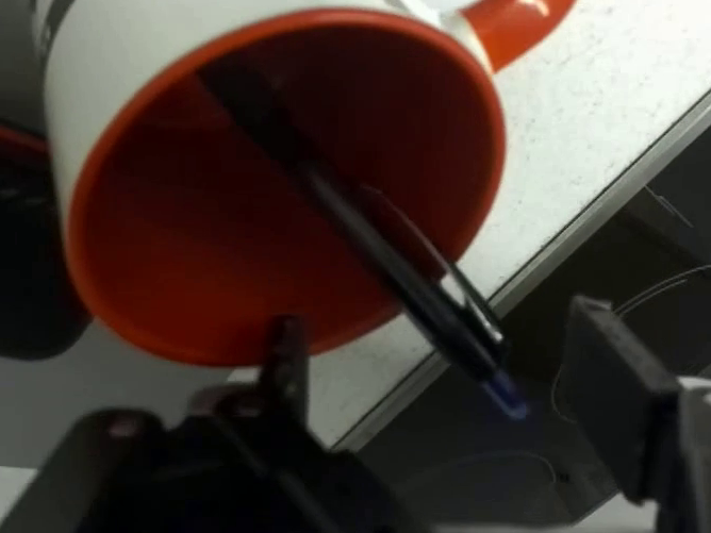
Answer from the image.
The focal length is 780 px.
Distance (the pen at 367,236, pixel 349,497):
6.1 centimeters
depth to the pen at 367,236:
14.5 centimeters
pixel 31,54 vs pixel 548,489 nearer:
Pixel 31,54
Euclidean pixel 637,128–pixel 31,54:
24.8 centimeters
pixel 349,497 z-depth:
9.4 centimeters
